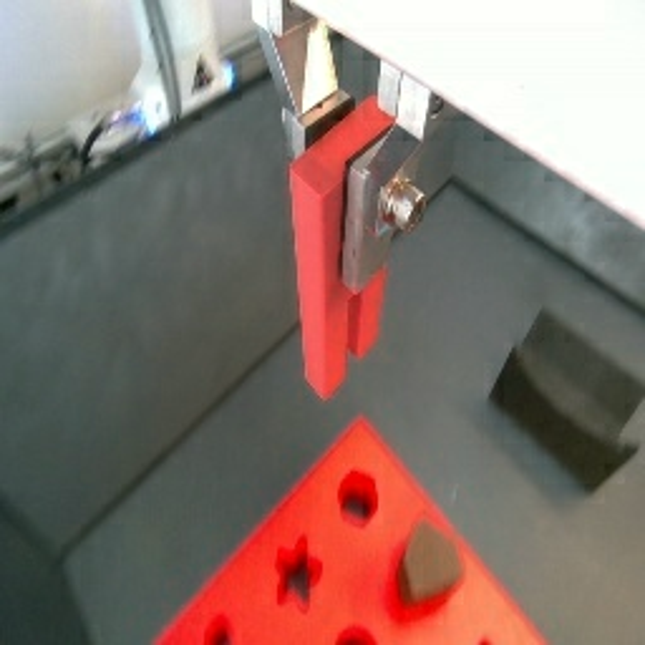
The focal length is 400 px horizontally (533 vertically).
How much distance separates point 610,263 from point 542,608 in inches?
14.13

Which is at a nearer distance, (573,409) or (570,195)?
(573,409)

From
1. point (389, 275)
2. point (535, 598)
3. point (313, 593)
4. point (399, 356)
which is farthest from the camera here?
point (389, 275)

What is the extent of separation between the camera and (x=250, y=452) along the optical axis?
42.3 centimetres

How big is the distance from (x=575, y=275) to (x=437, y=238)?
19.1 cm

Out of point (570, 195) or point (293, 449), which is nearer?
point (293, 449)

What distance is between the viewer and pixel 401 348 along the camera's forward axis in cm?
48.6

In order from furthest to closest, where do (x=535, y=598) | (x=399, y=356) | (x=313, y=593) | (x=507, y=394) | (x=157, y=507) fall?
(x=399, y=356) > (x=507, y=394) > (x=157, y=507) > (x=535, y=598) > (x=313, y=593)

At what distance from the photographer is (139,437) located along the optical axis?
0.407 metres

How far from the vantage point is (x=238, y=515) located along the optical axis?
39.2 cm

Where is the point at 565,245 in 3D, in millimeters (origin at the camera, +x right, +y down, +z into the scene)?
(351, -84, 547)

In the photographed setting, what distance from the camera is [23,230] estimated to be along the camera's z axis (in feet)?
1.151

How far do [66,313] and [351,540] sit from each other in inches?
11.97

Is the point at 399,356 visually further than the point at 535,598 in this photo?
Yes

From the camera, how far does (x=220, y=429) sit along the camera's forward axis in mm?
436

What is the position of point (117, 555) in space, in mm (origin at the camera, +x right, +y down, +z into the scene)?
(-189, 165, 374)

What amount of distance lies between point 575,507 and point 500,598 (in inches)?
5.67

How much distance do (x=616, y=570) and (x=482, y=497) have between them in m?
0.122

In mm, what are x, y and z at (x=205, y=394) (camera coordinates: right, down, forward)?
(-123, 58, 442)

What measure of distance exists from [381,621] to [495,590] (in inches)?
3.67

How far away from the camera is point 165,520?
1.278 feet

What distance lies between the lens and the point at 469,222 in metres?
0.594

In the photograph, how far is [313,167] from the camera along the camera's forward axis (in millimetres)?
121
